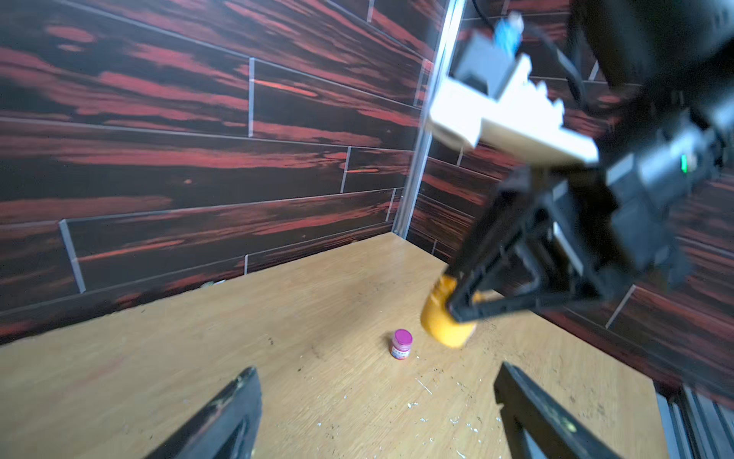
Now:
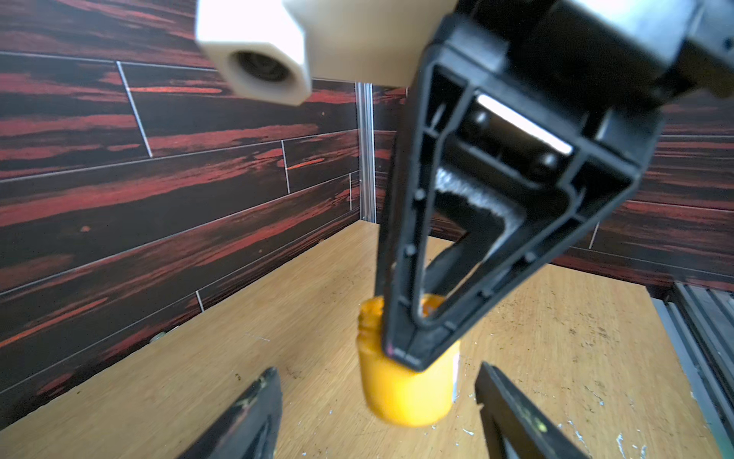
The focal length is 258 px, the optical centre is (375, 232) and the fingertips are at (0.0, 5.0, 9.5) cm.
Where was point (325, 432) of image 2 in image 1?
[338, 412]
